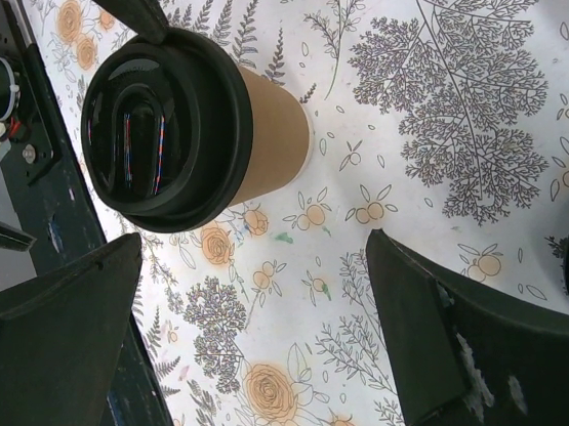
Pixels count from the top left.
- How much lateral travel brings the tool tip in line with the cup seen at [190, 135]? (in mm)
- Roughly 24mm left.
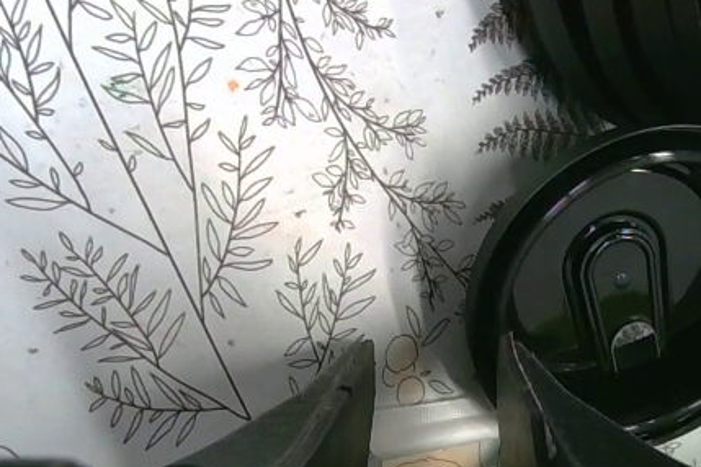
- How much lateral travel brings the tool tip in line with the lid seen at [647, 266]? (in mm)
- Roughly 56mm right.
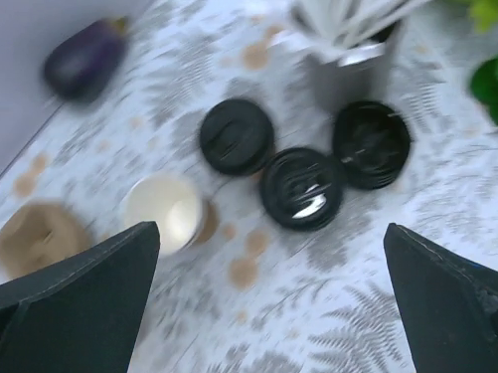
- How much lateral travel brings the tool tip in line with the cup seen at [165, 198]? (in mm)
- Roughly 116mm left.
